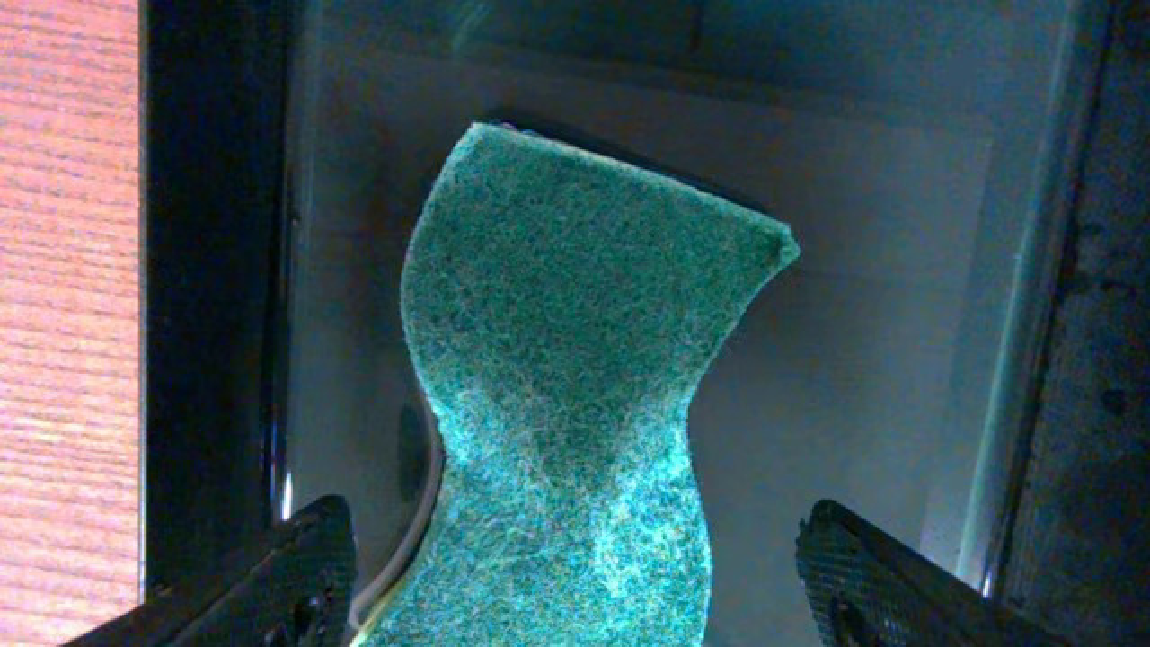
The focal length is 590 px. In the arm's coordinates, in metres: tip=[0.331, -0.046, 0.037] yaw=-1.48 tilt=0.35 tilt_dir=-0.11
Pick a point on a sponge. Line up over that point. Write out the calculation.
Sponge: pixel (577, 360)
Going straight down, the gripper lands at: (567, 486)
Offset right in the image ≈ 0.001 m
Offset up in the image ≈ 0.025 m
Image right, in the arm's axes = (cos(yaw), sin(yaw)) = (cos(-1.48), sin(-1.48)) = (0.091, -0.996)
Image up, in the arm's axes = (-sin(yaw), cos(yaw)) = (0.996, 0.091)
Move = offset right * image right + offset up * image up = 0.001 * (0.091, -0.996) + 0.025 * (0.996, 0.091) = (0.025, 0.001) m
Goal = tip + move = (0.331, -0.046) + (0.025, 0.001) = (0.356, -0.045) m
Length of the move = sqrt(0.025^2 + 0.001^2) = 0.025 m
Lined up to begin with (within 0.02 m)? 0.025 >= 0.02, so no
